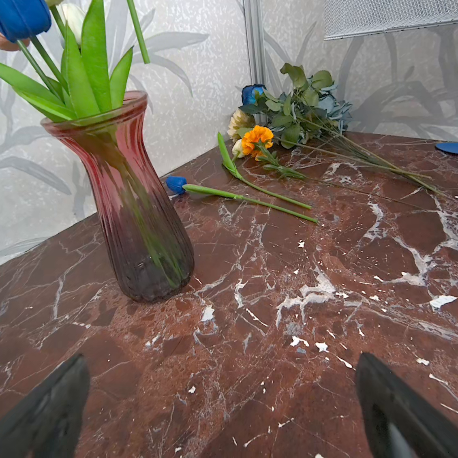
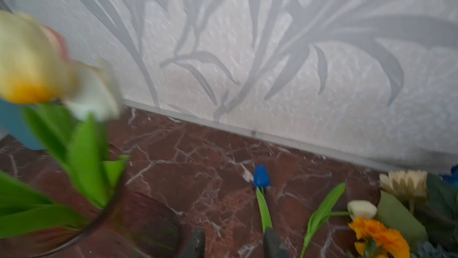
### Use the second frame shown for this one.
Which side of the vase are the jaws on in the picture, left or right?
right

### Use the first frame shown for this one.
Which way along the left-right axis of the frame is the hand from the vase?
right

